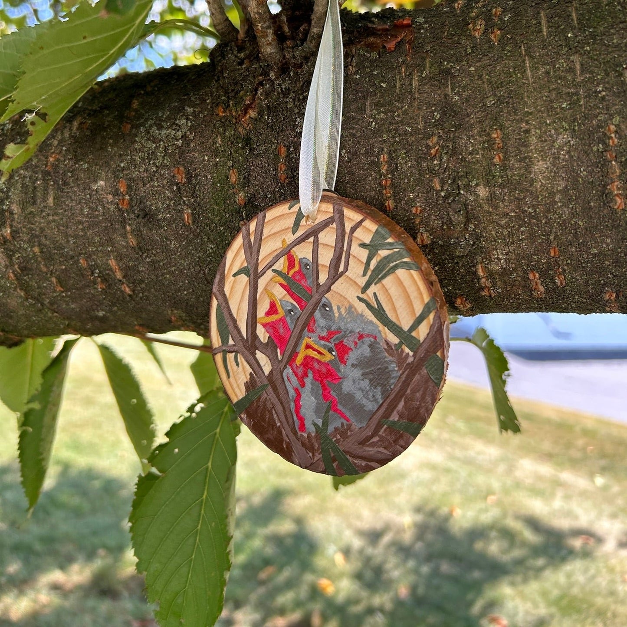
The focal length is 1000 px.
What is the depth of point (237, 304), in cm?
30.9
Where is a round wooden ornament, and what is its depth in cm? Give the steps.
Pixel: (328, 335)
Edge pixels: (296, 202), (363, 471)
Apparent size = √((363 - 296)² + (471 - 202)²) = 277 px
Physical size ≈ 8.3 cm
Distance = focal length · physical size / apparent size = 1000 · 8.3 / 277 = 30.0 cm
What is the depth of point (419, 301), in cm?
28.2
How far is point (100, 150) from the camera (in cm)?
32.1
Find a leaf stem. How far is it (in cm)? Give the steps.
Pixel: (170, 342)
Edge pixels: (123, 333), (212, 350)
Apparent size = √((212 - 123)² + (350 - 333)²) = 91 px
Physical size ≈ 3.3 cm
Distance = focal length · physical size / apparent size = 1000 · 3.3 / 91 = 36.3 cm
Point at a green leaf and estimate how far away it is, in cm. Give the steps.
Pixel: (41, 425)
Edge pixels: (29, 510), (66, 342)
Apparent size = √((66 - 29)² + (510 - 342)²) = 172 px
Physical size ≈ 6.7 cm
Distance = focal length · physical size / apparent size = 1000 · 6.7 / 172 = 39.0 cm
